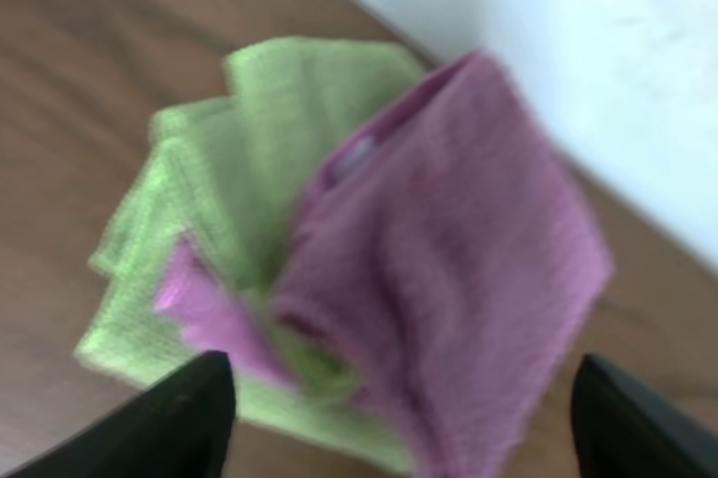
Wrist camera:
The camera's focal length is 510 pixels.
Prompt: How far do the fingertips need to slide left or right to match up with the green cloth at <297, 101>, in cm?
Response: Left by 4.3 cm

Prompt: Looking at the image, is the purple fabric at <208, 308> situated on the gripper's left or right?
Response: Left

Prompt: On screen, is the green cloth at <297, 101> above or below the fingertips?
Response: Above

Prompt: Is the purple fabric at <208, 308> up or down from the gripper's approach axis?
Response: Down

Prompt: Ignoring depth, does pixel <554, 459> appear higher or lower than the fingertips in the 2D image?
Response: Lower

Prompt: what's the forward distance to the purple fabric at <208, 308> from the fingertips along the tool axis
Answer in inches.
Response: 3.2 in

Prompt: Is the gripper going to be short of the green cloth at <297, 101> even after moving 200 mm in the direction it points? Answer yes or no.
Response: No

